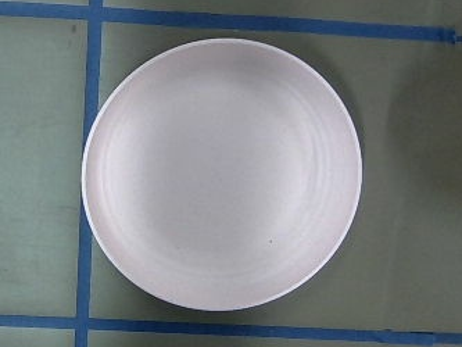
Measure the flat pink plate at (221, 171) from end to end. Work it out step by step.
Real size ≈ 19.9 cm
Endpoints: (82, 175), (362, 175)
Apparent size = 362 - 82 = 280 px
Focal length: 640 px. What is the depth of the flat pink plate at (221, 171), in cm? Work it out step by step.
Depth = focal length * real size / apparent size = 640 * 19.9 / 280 = 45.5 cm
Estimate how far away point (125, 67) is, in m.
0.462
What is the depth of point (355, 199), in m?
0.459
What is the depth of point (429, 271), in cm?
50.2
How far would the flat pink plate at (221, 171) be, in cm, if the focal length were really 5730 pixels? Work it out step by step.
Depth = focal length * real size / apparent size = 5730 * 19.9 / 280 = 407.2 cm
